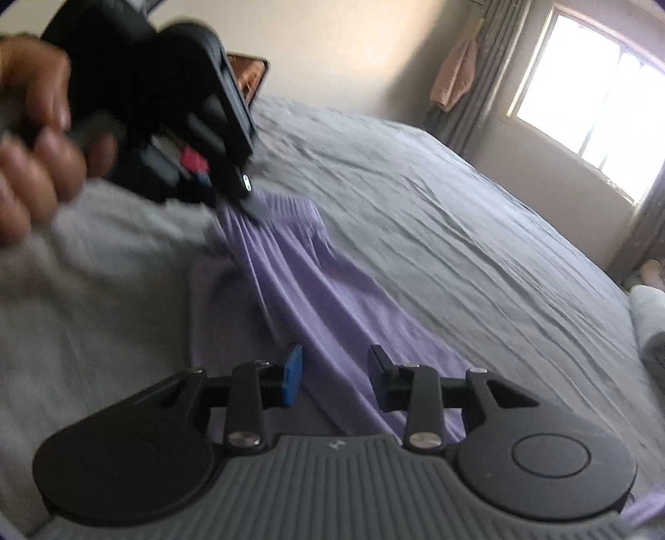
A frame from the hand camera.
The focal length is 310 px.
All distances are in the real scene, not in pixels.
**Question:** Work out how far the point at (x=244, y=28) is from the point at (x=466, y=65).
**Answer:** 162.3 cm

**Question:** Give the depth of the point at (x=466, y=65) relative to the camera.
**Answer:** 178.0 cm

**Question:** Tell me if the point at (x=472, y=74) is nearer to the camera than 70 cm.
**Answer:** no

